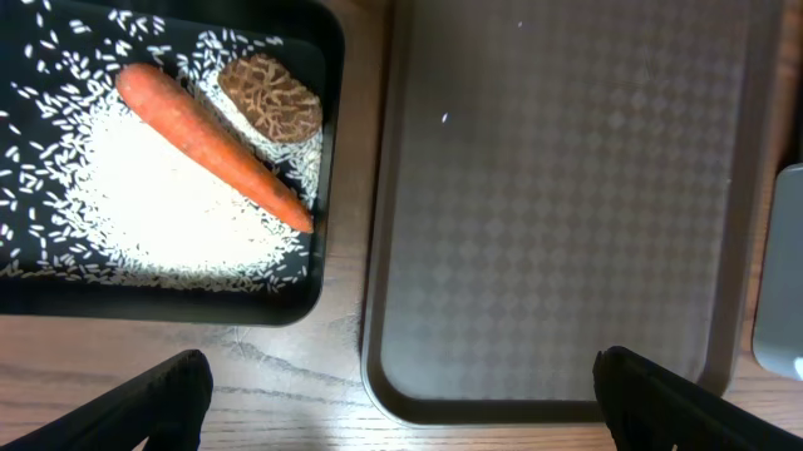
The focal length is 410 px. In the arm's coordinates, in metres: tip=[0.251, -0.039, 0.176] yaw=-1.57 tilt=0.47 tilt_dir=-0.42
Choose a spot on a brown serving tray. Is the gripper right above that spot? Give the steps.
Brown serving tray: at (575, 143)
Spot straight below the gripper: (347, 267)
Error right in the picture: about 0.166 m
Error up in the picture: about 0.090 m
Picture right, in the arm's axes = (cos(yaw), sin(yaw)) = (cos(-1.57), sin(-1.57)) = (0.001, -1.000)
Picture up, in the arm's axes = (-sin(yaw), cos(yaw)) = (1.000, 0.001)
Move = error right * picture right + error up * picture up = 0.166 * (0.001, -1.000) + 0.090 * (1.000, 0.001) = (0.090, -0.166) m
New position = tip + move = (0.251, -0.039) + (0.090, -0.166) = (0.341, -0.205) m
Length of the move = sqrt(0.090^2 + (-0.166)^2) = 0.189 m
Lined up (within 0.02 m)? 0.189 >= 0.02, so no
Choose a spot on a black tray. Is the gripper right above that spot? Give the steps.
Black tray: at (296, 20)
Spot straight below the gripper: (347, 267)
Error right in the picture: about -0.034 m
Error up in the picture: about 0.154 m
Picture right, in the arm's axes = (cos(yaw), sin(yaw)) = (cos(-1.57), sin(-1.57)) = (0.001, -1.000)
Picture up, in the arm's axes = (-sin(yaw), cos(yaw)) = (1.000, 0.001)
Move = error right * picture right + error up * picture up = -0.034 * (0.001, -1.000) + 0.154 * (1.000, 0.001) = (0.154, 0.034) m
New position = tip + move = (0.251, -0.039) + (0.154, 0.034) = (0.405, -0.005) m
Length of the move = sqrt(0.154^2 + 0.034^2) = 0.158 m
Lined up (within 0.02 m)? 0.158 >= 0.02, so no
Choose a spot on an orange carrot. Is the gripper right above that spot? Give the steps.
Orange carrot: at (157, 99)
Spot straight below the gripper: (347, 267)
Error right in the picture: about -0.107 m
Error up in the picture: about 0.098 m
Picture right, in the arm's axes = (cos(yaw), sin(yaw)) = (cos(-1.57), sin(-1.57)) = (0.001, -1.000)
Picture up, in the arm's axes = (-sin(yaw), cos(yaw)) = (1.000, 0.001)
Move = error right * picture right + error up * picture up = -0.107 * (0.001, -1.000) + 0.098 * (1.000, 0.001) = (0.098, 0.107) m
New position = tip + move = (0.251, -0.039) + (0.098, 0.107) = (0.349, 0.068) m
Length of the move = sqrt(0.098^2 + 0.107^2) = 0.145 m
Lined up (within 0.02 m)? 0.145 >= 0.02, so no
